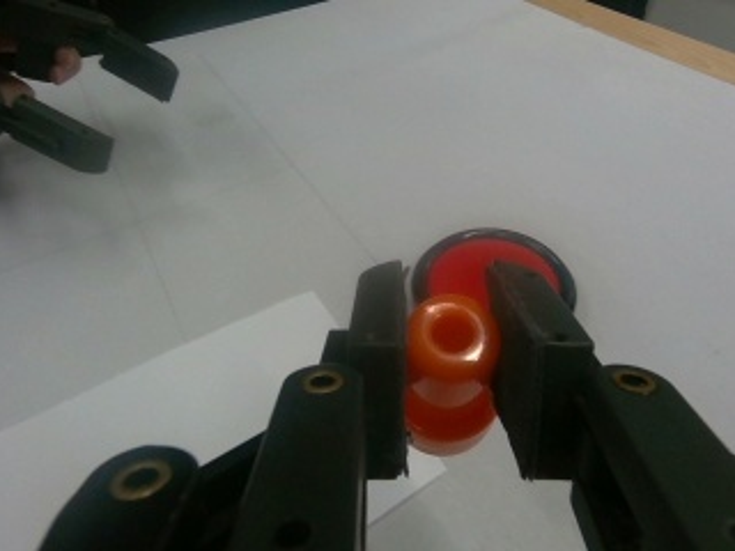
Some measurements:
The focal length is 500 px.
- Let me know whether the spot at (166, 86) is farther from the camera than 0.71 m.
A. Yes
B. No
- B
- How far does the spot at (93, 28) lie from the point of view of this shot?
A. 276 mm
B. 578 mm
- A
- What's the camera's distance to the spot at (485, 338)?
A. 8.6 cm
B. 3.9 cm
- A
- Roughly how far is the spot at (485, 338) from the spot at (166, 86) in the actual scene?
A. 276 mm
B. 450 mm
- A
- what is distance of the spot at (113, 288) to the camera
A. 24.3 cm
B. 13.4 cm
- A
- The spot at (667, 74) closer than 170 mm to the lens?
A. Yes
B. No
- B
